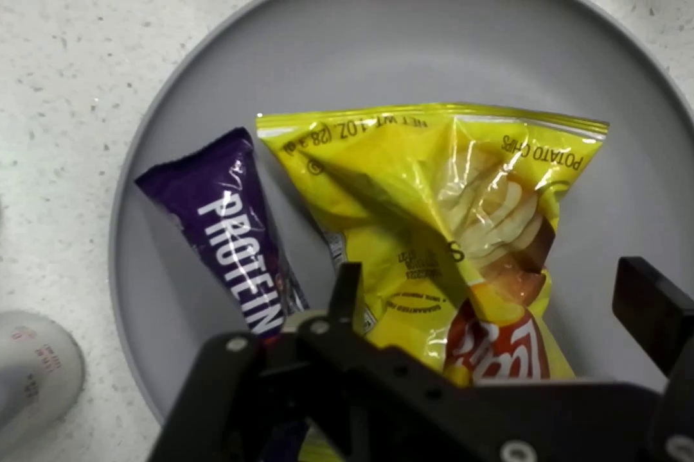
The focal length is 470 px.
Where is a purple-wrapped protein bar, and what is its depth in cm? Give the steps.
Location: (204, 187)
Endpoints: (189, 154), (304, 300)
Apparent size = √((304 - 189)² + (300 - 154)²) = 186 px
Real size ≈ 8.0 cm
Depth = focal length × real size / apparent size = 470 × 8.0 / 186 = 20.2 cm
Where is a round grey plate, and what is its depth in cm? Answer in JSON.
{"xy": [304, 55], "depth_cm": 19.9}
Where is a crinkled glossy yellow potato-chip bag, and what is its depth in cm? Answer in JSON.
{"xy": [432, 181], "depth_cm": 16.2}
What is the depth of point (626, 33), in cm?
18.7
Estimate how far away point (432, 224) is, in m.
0.153
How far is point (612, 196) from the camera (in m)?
0.210
